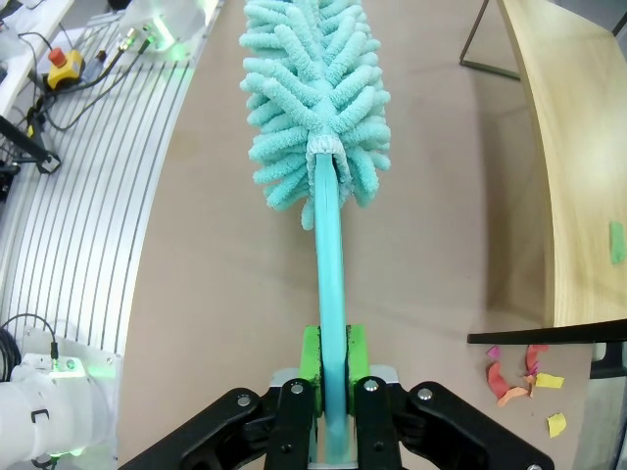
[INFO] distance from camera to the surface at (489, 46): 46.4 centimeters.
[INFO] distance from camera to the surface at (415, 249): 39.0 centimeters.
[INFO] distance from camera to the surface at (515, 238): 38.9 centimeters.
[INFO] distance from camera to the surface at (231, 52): 47.2 centimeters.
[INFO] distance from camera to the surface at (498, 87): 44.4 centimeters.
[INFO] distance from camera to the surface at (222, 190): 41.7 centimeters.
